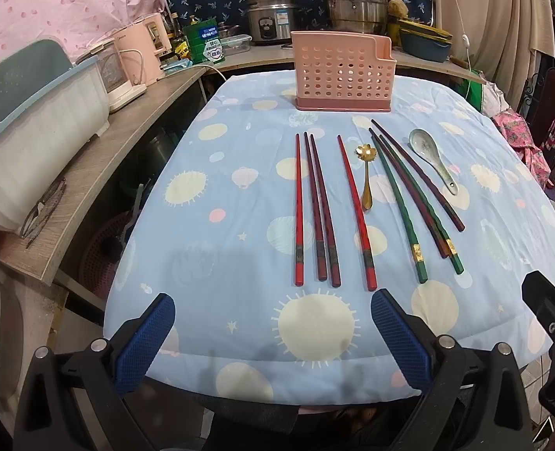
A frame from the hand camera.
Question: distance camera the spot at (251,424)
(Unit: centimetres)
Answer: Looks like 18.7 cm.

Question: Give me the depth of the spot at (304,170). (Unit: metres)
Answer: Roughly 0.298 m from the viewpoint.

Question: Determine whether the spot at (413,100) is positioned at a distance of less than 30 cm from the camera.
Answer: No

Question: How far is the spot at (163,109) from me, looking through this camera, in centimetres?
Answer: Close to 44.0 cm.

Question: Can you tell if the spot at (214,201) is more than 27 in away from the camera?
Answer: No

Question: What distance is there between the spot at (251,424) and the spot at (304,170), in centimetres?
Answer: Approximately 30.6 cm.

